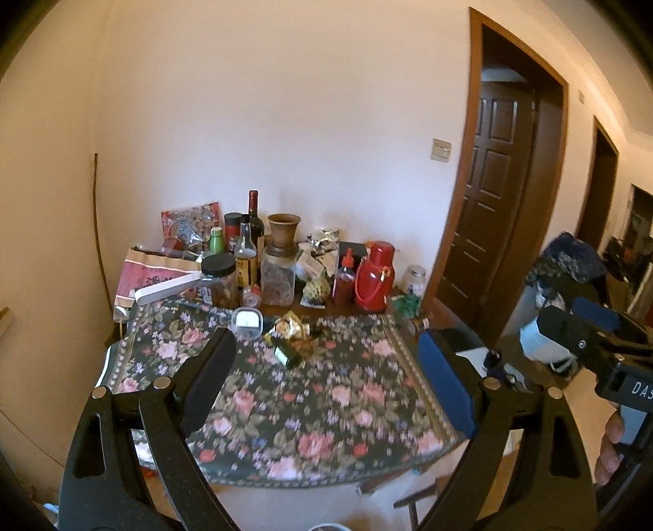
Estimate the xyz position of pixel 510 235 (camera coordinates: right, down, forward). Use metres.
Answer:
(1.251, -0.193, 1.370)

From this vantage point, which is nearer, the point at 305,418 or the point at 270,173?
the point at 305,418

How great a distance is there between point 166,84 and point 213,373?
3.204 feet

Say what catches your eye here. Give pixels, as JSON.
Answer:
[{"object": "small clear plastic lidded box", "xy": [247, 321]}]

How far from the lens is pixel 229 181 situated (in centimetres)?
79.6

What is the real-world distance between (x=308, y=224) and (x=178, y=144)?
1.877 feet

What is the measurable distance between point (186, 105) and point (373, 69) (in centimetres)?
65.7

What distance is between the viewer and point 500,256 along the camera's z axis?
147.3cm

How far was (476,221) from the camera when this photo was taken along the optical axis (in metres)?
1.647

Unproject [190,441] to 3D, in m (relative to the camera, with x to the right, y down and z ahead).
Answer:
(-0.233, 0.303, 0.299)

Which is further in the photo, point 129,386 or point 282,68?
point 282,68

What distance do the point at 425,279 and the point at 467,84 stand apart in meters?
0.867

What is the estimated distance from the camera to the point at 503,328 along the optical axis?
1.457 meters

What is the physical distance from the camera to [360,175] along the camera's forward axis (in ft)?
2.812

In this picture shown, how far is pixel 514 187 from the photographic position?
4.192 ft

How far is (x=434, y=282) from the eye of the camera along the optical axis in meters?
1.125

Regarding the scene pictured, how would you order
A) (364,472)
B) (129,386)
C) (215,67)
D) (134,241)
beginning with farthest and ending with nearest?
(134,241), (215,67), (129,386), (364,472)

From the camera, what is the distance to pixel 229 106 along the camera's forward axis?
2.204 feet
